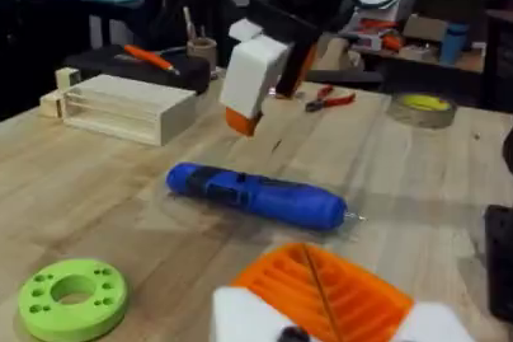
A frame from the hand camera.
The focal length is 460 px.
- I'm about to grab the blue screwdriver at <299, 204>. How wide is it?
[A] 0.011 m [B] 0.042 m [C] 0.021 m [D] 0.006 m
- B
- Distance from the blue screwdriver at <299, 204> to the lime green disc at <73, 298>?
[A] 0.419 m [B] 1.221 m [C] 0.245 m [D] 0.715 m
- C
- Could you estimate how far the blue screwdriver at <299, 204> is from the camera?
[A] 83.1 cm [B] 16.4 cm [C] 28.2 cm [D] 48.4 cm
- D
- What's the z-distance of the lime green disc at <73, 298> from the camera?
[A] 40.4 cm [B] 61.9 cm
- A
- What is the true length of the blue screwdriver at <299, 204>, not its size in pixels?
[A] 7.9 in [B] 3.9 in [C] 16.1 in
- A
